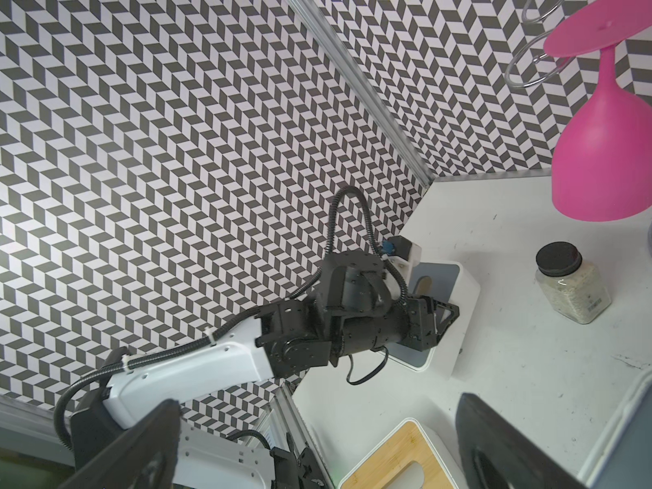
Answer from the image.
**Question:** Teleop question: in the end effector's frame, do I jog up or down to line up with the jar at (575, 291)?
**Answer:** It's down in the gripper's frame.

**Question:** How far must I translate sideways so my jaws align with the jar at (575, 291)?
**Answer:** Maybe 32.5 centimetres right.

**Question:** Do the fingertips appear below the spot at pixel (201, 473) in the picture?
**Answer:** No.

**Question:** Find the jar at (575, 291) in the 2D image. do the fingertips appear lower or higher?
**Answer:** The fingertips are lower in the 2D image.

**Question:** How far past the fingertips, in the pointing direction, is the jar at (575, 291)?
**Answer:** About 21.4 centimetres, forward only.

